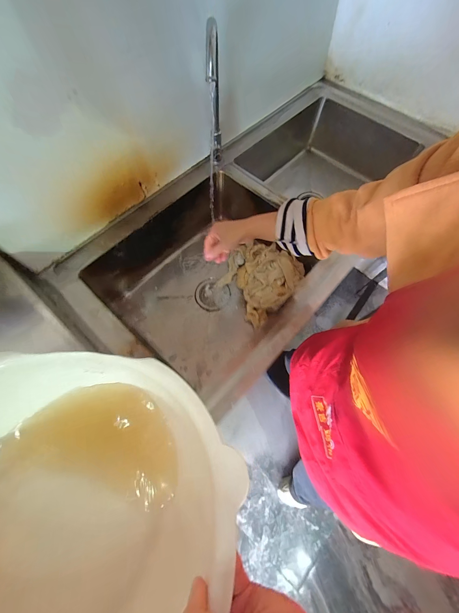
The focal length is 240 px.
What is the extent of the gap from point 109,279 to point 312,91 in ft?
3.078

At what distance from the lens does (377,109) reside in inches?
30.55

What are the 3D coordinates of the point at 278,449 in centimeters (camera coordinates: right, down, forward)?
(22.2, 64.5, 110.4)

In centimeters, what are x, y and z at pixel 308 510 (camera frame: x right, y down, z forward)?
(33.2, 85.3, 102.0)

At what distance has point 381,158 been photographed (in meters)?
0.823

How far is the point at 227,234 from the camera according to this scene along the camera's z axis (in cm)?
49.6

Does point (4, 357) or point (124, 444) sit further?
point (124, 444)

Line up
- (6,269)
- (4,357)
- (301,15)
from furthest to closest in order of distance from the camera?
(301,15), (6,269), (4,357)

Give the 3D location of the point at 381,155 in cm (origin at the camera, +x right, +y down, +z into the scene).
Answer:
(50.9, -50.5, 82.0)

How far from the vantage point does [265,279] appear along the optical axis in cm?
76.0

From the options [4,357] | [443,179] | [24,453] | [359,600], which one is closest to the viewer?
[443,179]

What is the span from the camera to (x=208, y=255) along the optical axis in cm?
55.8

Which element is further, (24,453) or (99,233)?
(99,233)

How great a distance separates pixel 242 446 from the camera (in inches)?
43.64

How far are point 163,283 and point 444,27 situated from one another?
1.095 m

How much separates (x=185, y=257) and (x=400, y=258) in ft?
2.224

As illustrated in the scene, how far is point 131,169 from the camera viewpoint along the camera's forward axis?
0.602m

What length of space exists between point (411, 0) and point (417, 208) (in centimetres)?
93.5

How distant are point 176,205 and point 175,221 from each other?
0.199 feet

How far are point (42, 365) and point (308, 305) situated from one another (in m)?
0.500

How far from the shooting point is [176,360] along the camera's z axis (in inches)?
27.64

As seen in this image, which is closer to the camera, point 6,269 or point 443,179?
point 443,179

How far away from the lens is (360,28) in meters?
0.711
